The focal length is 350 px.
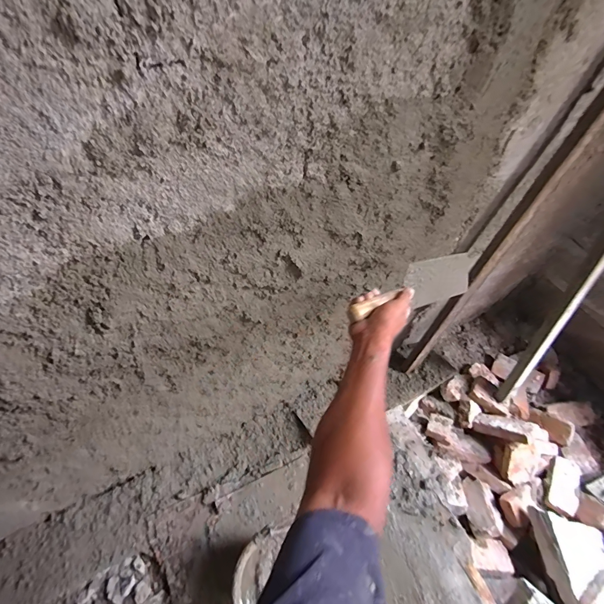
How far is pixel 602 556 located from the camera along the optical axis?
0.864 m

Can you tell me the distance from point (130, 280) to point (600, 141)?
1.044 m

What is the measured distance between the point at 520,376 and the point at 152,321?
1.068 m

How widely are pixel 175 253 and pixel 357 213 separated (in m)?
0.315

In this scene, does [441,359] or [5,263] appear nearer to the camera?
[5,263]

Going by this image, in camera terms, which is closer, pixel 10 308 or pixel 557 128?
pixel 10 308

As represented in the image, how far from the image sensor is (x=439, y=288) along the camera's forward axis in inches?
25.42

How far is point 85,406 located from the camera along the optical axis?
676 mm

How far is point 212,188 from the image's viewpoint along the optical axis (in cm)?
46.8

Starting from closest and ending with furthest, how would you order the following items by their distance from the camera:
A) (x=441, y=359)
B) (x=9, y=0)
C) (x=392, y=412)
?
(x=9, y=0), (x=392, y=412), (x=441, y=359)

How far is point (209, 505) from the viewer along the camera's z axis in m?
1.051

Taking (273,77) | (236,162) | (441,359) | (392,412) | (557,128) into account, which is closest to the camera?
(273,77)

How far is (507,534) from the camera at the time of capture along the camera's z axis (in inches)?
37.63

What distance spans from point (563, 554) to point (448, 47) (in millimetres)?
1177

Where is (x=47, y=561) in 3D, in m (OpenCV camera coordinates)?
(-0.694, 0.708, 0.944)

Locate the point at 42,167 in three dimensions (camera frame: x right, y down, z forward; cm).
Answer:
(-26.9, -13.9, 35.9)

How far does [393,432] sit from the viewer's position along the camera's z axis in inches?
43.24

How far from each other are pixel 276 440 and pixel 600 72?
3.962 ft

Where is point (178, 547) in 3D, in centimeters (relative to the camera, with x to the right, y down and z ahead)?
(-35.0, 69.7, 98.3)

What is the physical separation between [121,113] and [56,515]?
1163mm

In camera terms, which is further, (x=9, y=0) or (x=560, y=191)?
(x=560, y=191)

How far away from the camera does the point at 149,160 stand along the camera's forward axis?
40.0cm

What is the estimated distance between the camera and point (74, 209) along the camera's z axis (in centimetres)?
40.3
